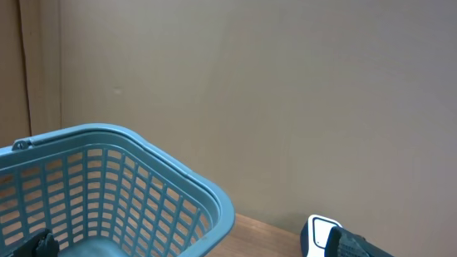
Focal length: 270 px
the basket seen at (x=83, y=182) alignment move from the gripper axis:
left by 19.5 cm, down by 19.8 cm
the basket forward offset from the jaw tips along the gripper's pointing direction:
33.5 cm
